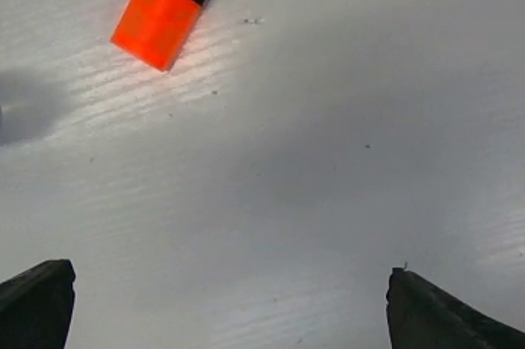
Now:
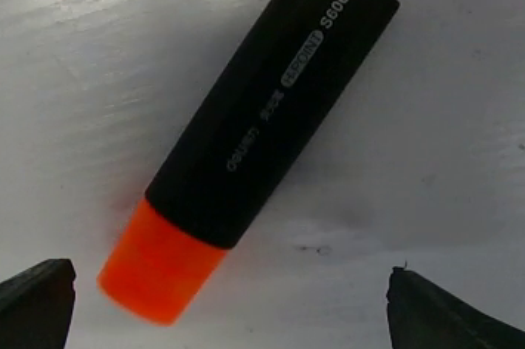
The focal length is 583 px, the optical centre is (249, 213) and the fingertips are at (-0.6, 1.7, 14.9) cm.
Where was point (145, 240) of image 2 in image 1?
[145, 1]
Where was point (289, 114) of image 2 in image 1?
out of view
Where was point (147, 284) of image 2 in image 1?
[146, 35]
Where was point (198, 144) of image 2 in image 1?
out of view
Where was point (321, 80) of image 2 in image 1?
out of view
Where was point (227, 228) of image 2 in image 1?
out of view
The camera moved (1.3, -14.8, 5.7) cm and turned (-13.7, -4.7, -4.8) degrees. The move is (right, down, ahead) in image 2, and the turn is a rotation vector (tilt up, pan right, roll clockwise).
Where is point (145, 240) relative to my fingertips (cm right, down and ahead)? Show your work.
Same point in image 1: (145, 1)
Lens distortion: small
With the camera's turn undone = (145, 1) rotated by (13.7, 4.7, 4.8) degrees = (210, -179)
Parallax in y = -179 − 240 = -419 px
Pixels from centre = -179 − 213 = -392 px
Depth = (focal length × move down − pixels from centre × move ahead) / parallax = (583 × (-14.8) − (-392) × 5.7) / (-419) = (-8628.4 − (-2234.4)) / (-419) = -6394 / (-419) = 15.3 cm
Right of the camera = (x − centre x) × depth / focal length = (145 − 249) × 15.3 / 583 = -2.7 cm
Down from the camera = (y − centre y) × depth / focal length = (240 − 213) × 15.3 / 583 = 0.7 cm
From the fingertips = (right, down, depth) − fingertips = (-2.7, 0.7, 15.3) − (-0.6, 1.7, 14.9) = (-2.1, -1.0, 0.4) cm
Between the fingers? maybe
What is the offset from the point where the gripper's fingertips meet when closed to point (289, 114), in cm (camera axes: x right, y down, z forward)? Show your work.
Same point in image 1: out of view, so can't triangulate
Depth ≈ 13.3 cm
Right of the camera = (x − centre x) × depth / focal length = (289 − 249) × 13.3 / 583 = 0.9 cm
Down from the camera = (y − centre y) × depth / focal length = (114 − 213) × 13.3 / 583 = -2.3 cm
From the fingertips = (right, down, depth) − fingertips = (0.9, -2.3, 13.3) − (-0.6, 1.7, 14.9) = (1.5, -4.0, -1.6) cm
Between the fingers? no
